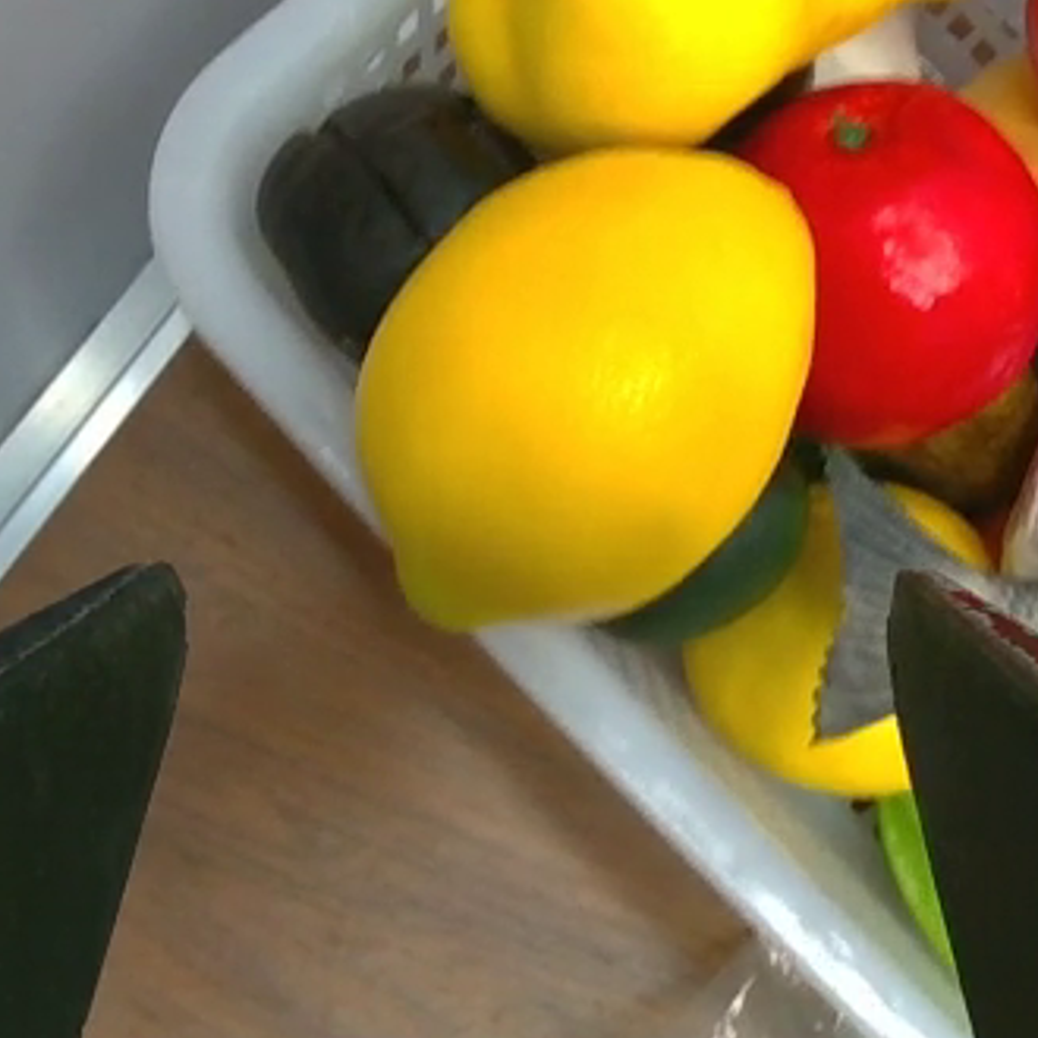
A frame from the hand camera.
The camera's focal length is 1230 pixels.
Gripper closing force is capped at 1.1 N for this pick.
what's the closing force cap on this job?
1.1 N
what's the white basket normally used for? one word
storage
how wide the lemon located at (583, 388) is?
approx. 69 millimeters
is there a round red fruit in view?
yes, there is
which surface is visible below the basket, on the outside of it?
a brown wood-grain surface
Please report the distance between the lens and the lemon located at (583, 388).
approx. 174 millimeters
